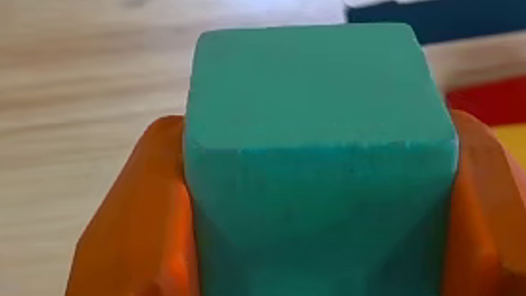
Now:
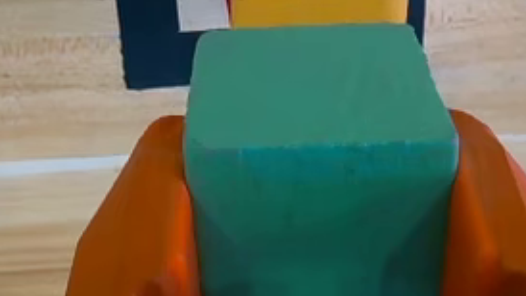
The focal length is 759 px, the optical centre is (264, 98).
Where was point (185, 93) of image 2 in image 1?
hidden
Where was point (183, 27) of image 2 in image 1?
hidden
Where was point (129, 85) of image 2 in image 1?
hidden
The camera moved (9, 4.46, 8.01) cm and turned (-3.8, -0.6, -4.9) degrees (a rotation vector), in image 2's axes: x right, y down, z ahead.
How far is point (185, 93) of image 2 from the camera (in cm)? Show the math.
Same point in image 1: hidden, so can't triangulate
Estimated depth: about 26.4 cm
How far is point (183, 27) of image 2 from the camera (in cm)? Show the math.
Same point in image 1: hidden, so can't triangulate
Estimated depth: about 25.2 cm
